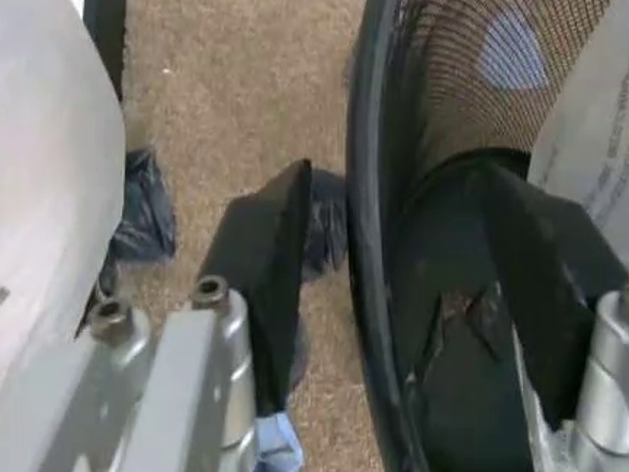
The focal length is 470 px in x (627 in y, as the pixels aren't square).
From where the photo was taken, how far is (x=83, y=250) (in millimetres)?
161

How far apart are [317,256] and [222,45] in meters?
0.157

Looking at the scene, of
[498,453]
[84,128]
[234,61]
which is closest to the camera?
[84,128]

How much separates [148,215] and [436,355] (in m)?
0.230

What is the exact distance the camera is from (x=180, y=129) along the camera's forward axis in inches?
15.32

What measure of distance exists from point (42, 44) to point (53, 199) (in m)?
0.037

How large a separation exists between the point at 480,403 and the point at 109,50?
34.9cm

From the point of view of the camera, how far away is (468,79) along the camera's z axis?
0.383m

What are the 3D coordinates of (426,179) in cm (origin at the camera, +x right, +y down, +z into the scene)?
(9.0, -3.4, 37.1)

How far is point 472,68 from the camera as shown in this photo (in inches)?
15.12

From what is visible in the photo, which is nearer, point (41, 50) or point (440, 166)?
point (41, 50)

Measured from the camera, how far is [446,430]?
1.138 feet

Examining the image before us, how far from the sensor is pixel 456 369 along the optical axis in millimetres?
352

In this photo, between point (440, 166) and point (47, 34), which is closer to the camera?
point (47, 34)

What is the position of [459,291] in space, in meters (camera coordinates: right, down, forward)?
(0.113, 0.032, 0.358)

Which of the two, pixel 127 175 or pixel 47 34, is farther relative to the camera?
pixel 127 175

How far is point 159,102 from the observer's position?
392mm

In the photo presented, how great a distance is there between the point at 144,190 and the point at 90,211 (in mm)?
217

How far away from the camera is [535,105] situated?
375mm

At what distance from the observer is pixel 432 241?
14.30 inches

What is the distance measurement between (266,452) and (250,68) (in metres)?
0.226

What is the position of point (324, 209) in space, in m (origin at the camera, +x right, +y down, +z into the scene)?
(0.009, -0.016, 0.373)

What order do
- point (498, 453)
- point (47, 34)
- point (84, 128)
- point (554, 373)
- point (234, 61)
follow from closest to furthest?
point (554, 373) < point (47, 34) < point (84, 128) < point (498, 453) < point (234, 61)
